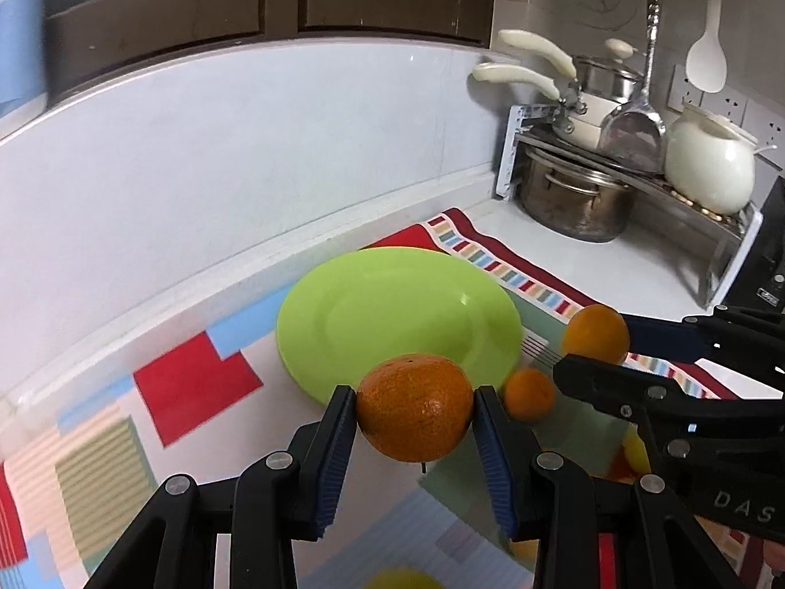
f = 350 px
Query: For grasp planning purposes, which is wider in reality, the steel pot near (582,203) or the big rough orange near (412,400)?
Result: the steel pot
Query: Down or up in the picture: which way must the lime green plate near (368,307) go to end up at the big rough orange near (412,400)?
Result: down
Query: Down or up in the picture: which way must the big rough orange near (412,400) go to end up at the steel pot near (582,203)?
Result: up
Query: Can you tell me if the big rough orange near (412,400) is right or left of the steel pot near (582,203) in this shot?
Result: left
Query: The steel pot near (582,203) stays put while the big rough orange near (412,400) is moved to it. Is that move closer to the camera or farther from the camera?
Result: farther
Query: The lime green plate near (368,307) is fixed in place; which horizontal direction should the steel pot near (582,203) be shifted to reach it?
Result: left
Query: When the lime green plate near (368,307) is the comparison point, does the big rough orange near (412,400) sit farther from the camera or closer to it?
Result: closer
